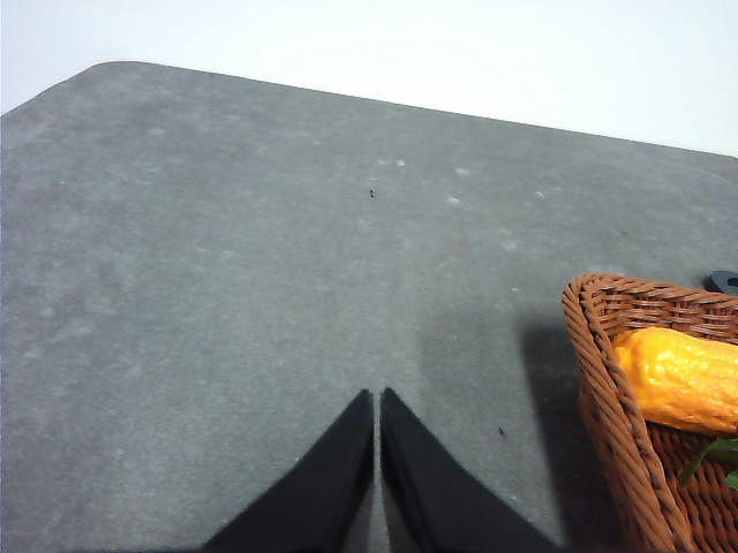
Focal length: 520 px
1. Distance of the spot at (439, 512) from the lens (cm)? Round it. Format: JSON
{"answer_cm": 8}
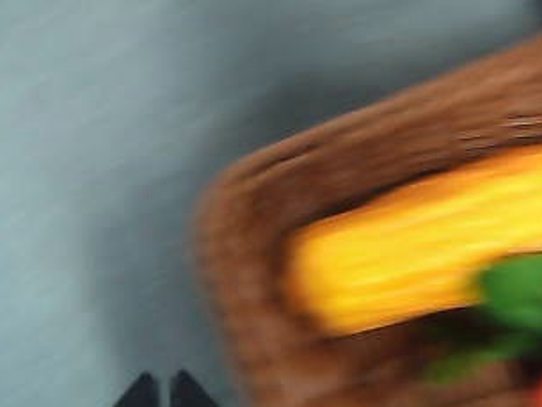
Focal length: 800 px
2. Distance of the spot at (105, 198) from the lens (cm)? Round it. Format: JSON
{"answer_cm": 38}
